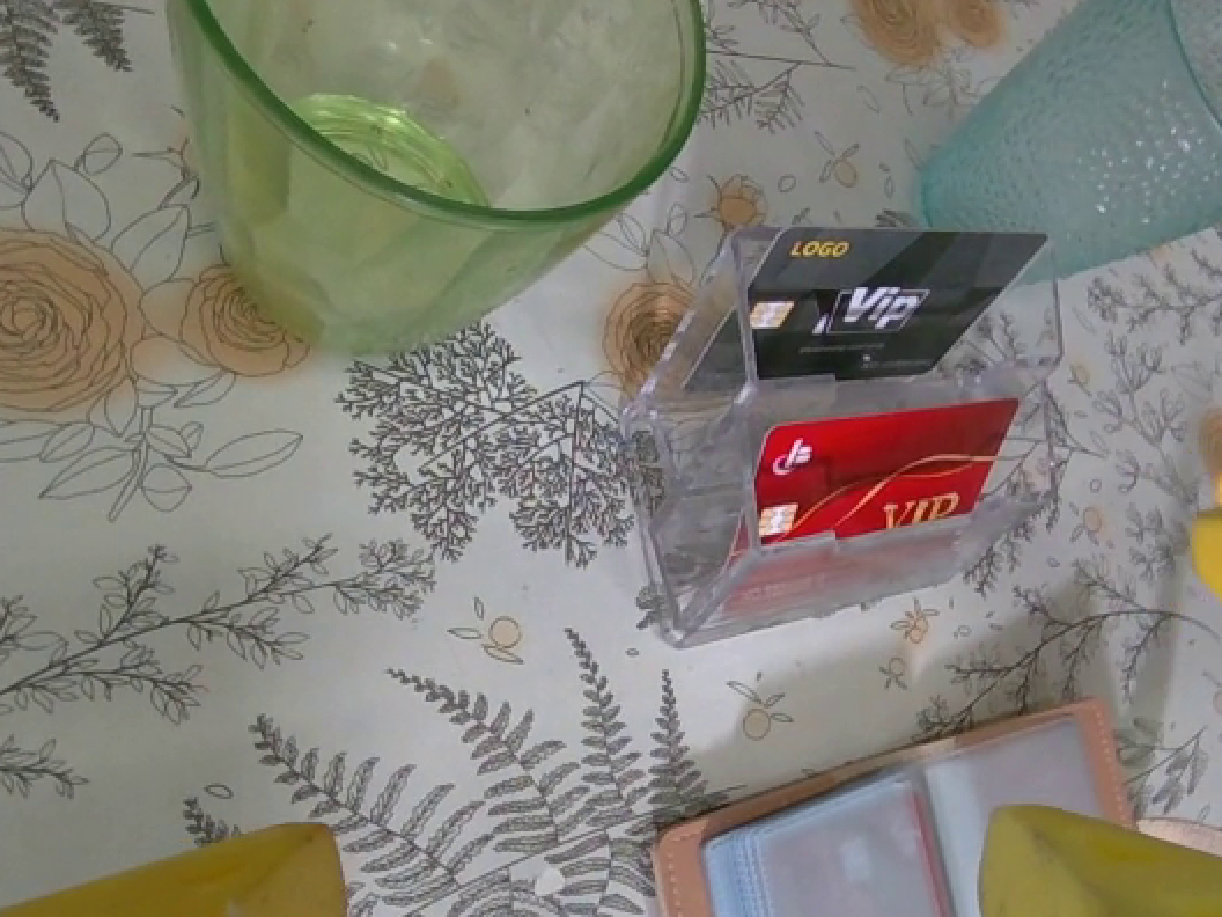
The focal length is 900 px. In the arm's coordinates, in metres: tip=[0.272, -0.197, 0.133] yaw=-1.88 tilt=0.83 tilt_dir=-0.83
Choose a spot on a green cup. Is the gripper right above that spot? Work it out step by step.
Green cup: pixel (440, 135)
Spot straight below the gripper: (399, 808)
Offset right in the image ≈ -0.001 m
Offset up in the image ≈ 0.160 m
Image right, in the arm's axes = (cos(yaw), sin(yaw)) = (cos(-1.88), sin(-1.88)) = (-0.304, -0.953)
Image up, in the arm's axes = (-sin(yaw), cos(yaw)) = (0.953, -0.304)
Move = offset right × image right + offset up × image up = -0.001 × (-0.304, -0.953) + 0.160 × (0.953, -0.304) = (0.153, -0.048) m
Goal = tip + move = (0.272, -0.197) + (0.153, -0.048) = (0.425, -0.245) m
Distance to move = √(0.153² + (-0.048)²) = 0.160 m
Lined up (within 0.02 m)? 0.160 ≥ 0.02, so no
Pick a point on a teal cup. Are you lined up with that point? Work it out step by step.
Teal cup: pixel (1146, 100)
Spot straight below the gripper: (399, 808)
Offset right in the image ≈ 0.153 m
Offset up in the image ≈ 0.165 m
Image right, in the arm's axes = (cos(yaw), sin(yaw)) = (cos(-1.88), sin(-1.88)) = (-0.304, -0.953)
Image up, in the arm's axes = (-sin(yaw), cos(yaw)) = (0.953, -0.304)
Move = offset right × image right + offset up × image up = 0.153 × (-0.304, -0.953) + 0.165 × (0.953, -0.304) = (0.111, -0.196) m
Goal = tip + move = (0.272, -0.197) + (0.111, -0.196) = (0.383, -0.393) m
Distance to move = √(0.111² + (-0.196)²) = 0.225 m
Lined up (within 0.02 m)? 0.225 ≥ 0.02, so no
